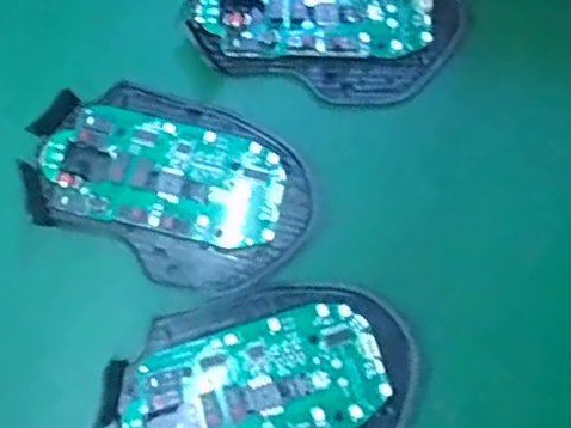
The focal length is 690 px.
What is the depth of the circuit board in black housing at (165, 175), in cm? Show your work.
Edges: (26, 130), (312, 214)
Real size ~ 12.2 cm
Size in the image = sqrt((312 - 26)**2 + (214 - 130)**2) = 298 px
Depth = focal length * real size / size in the image = 690 * 12.2 / 298 = 28.2 cm
